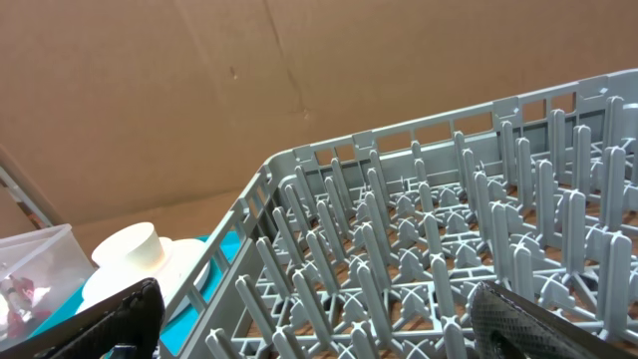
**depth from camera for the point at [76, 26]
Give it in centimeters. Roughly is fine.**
approx. 60 cm

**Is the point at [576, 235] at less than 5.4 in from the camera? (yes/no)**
no

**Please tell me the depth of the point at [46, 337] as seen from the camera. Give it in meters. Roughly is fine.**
approx. 0.06 m

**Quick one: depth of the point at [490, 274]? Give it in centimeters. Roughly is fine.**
approx. 29 cm

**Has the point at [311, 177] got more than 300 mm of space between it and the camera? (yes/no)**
yes

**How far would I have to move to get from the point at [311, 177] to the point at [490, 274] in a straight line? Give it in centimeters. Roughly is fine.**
approx. 29 cm

